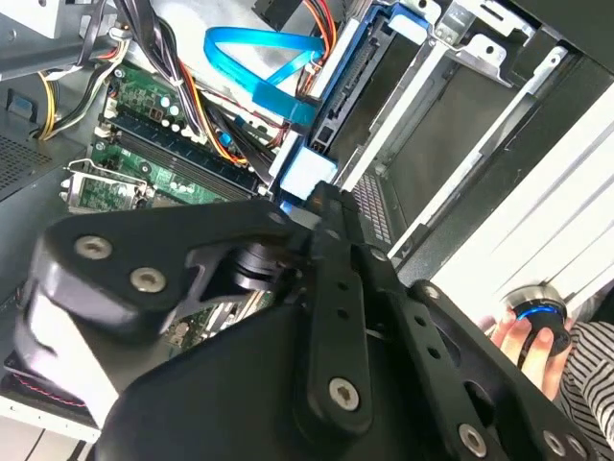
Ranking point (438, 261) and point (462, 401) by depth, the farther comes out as point (438, 261).
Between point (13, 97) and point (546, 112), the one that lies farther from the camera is point (13, 97).
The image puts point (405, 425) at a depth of 7 cm.
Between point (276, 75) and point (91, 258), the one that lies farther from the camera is point (276, 75).
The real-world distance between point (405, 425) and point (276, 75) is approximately 24 cm.
